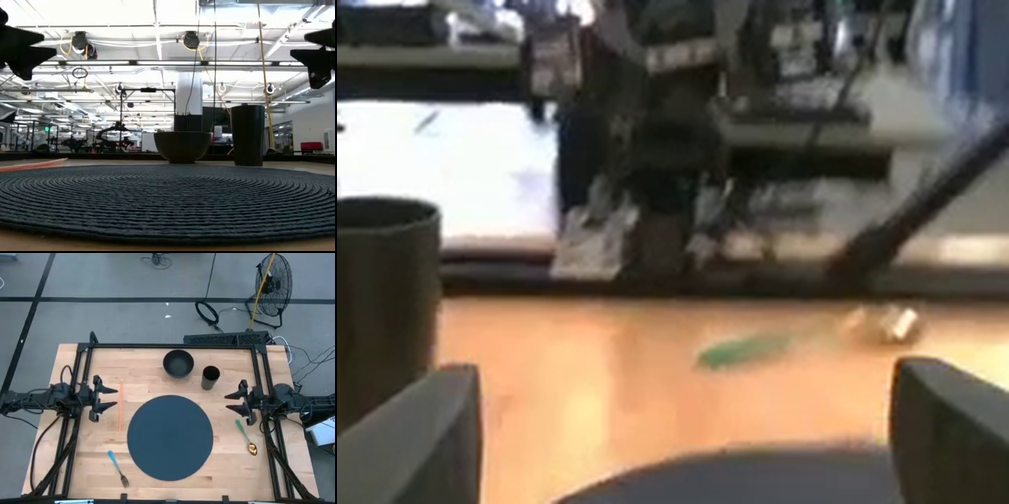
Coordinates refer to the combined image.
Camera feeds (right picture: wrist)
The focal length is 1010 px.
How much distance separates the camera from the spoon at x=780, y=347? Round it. ~69 centimeters
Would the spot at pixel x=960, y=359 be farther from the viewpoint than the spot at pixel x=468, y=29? no
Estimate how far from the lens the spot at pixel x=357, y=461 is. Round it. ~8 centimeters
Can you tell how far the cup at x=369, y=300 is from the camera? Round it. ~48 centimeters
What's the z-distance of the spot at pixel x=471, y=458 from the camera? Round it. ~10 centimeters
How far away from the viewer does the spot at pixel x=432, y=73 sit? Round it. ~117 centimeters
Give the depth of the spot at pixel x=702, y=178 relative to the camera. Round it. ~77 centimeters
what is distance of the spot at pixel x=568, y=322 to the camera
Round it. ~73 centimeters
